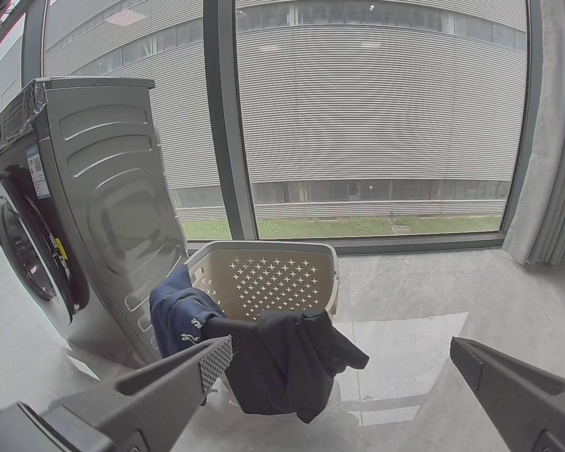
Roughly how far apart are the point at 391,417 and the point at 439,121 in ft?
3.81

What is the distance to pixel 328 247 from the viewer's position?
1.906 feet

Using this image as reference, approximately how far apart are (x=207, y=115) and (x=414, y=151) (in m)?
0.98

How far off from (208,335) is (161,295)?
130mm

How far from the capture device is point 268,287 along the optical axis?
0.71m

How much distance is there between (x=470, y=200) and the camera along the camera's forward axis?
996mm

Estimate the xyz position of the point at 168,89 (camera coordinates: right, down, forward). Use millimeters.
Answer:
(-569, -632, 1000)

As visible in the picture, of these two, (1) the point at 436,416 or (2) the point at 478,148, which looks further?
(2) the point at 478,148

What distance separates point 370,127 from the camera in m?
0.95

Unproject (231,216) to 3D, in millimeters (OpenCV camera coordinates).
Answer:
(-231, -44, 1083)

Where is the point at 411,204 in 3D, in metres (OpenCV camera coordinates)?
(0.651, -0.111, 1.072)

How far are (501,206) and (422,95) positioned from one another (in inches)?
31.65

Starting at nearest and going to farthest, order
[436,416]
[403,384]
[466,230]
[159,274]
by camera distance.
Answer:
[436,416], [403,384], [159,274], [466,230]

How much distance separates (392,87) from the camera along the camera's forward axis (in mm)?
852

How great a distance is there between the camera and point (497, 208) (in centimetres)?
97.7

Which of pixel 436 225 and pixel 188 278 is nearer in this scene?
pixel 188 278

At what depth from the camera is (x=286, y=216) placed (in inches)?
48.10

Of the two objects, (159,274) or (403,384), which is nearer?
(403,384)

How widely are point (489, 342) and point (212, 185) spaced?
1354mm

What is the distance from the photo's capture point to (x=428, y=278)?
89.0cm

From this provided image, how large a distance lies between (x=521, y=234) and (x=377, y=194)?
770mm

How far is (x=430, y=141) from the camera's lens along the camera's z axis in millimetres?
918

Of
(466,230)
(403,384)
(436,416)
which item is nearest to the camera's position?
(436,416)
